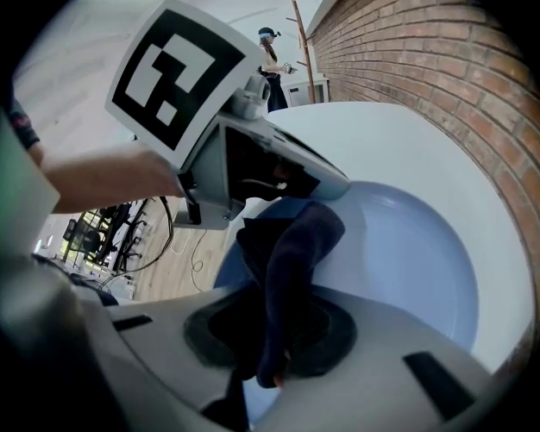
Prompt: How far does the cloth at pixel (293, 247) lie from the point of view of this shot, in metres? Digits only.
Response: 0.079

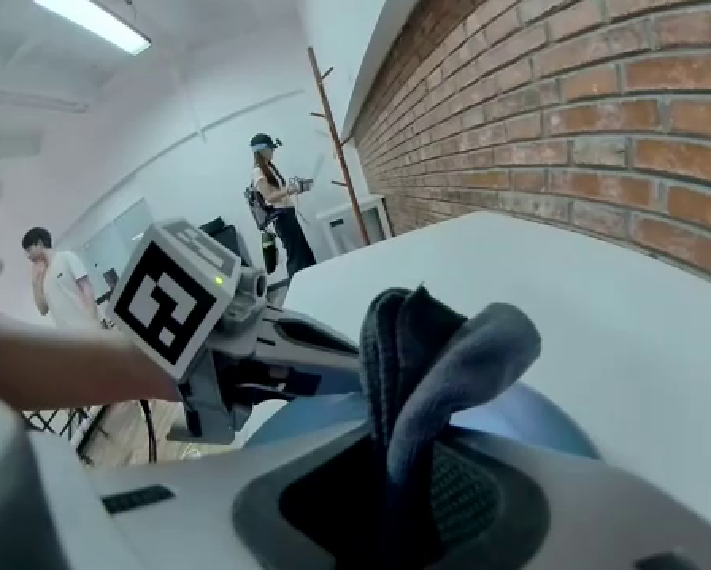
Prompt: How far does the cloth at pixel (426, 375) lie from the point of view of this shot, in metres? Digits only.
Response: 0.086

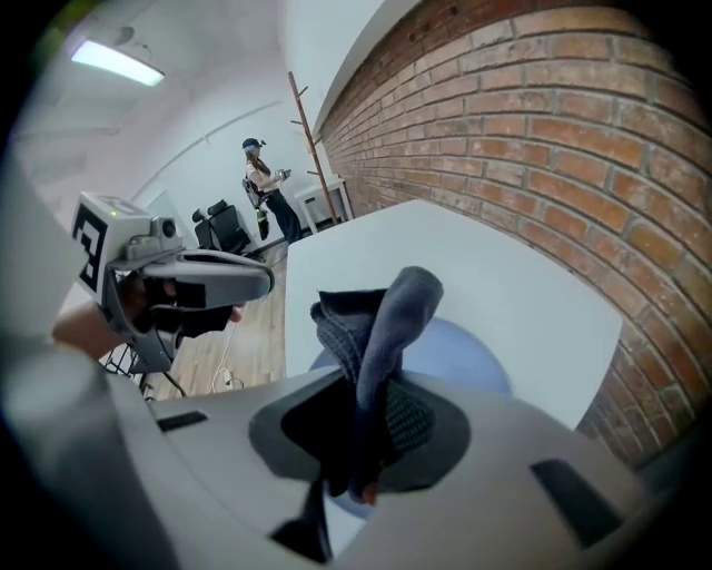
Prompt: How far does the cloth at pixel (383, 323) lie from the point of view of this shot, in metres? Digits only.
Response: 0.093

